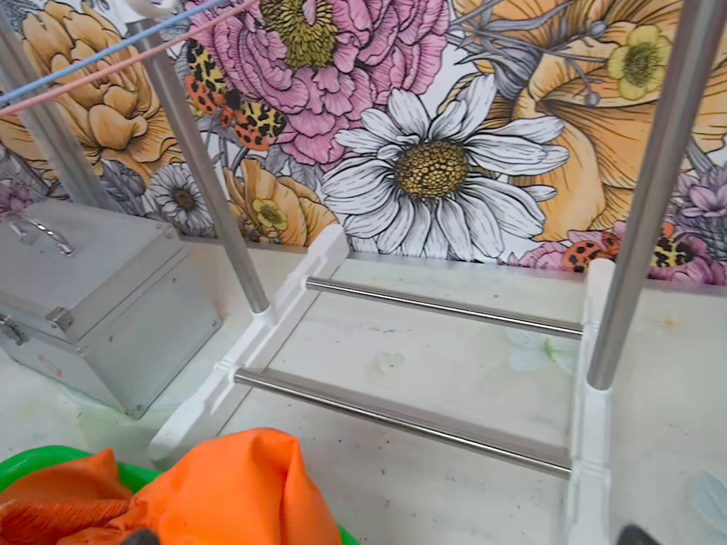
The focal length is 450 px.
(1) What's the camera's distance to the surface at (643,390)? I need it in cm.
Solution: Roughly 46.2 cm.
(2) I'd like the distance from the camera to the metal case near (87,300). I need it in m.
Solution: Roughly 0.469 m.
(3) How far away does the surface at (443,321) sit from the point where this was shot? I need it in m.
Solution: Roughly 0.576 m.
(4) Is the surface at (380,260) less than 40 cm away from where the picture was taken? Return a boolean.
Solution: False
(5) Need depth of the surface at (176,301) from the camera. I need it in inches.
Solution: Roughly 22.4 in.
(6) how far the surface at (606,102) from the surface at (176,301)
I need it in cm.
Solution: Roughly 54.2 cm.
